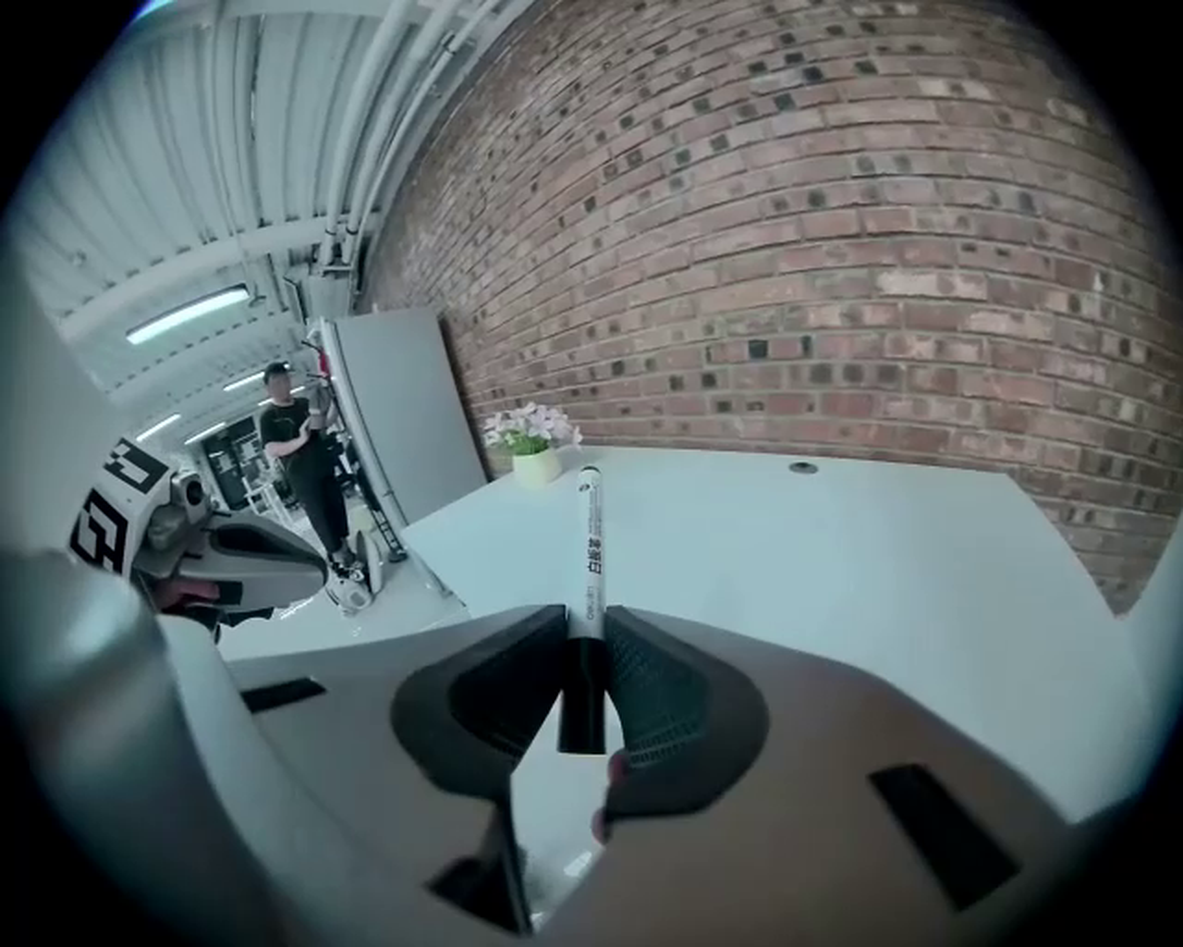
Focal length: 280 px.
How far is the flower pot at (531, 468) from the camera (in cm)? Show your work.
True span ≈ 12.2 cm
Edge pixels: (514, 474), (559, 464)
Span in pixels = sqrt((559 - 514)^2 + (474 - 464)^2) = 46 px
Distance = focal length * true span / span in pixels = 280 * 12.2 / 46 = 74.3 cm
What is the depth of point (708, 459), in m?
0.639
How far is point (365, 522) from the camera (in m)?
2.620
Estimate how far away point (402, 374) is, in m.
1.170
